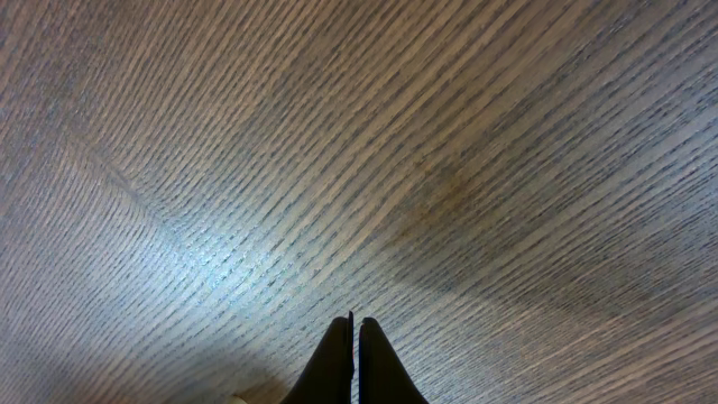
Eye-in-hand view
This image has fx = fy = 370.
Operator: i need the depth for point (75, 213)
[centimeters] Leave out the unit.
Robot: 13.5
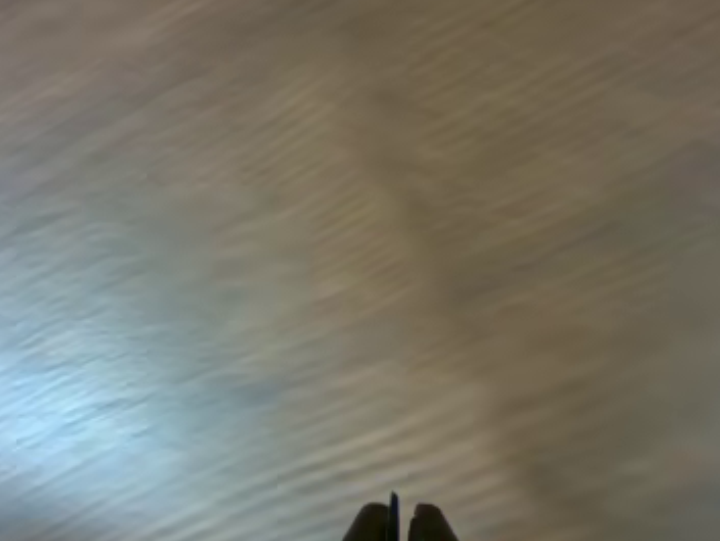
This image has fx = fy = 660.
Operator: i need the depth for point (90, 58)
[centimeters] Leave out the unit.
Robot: 13.1
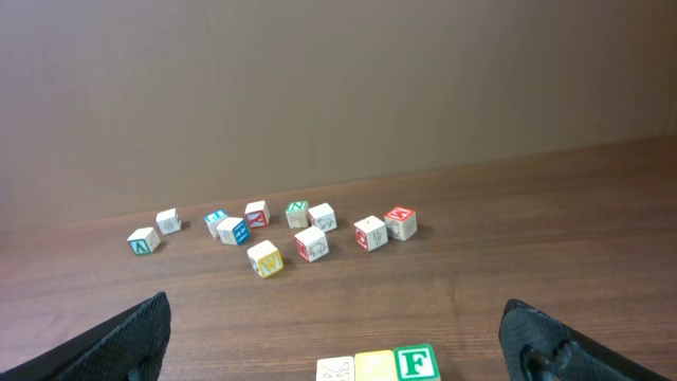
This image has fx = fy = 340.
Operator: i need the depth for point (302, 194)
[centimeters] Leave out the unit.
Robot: 62.8
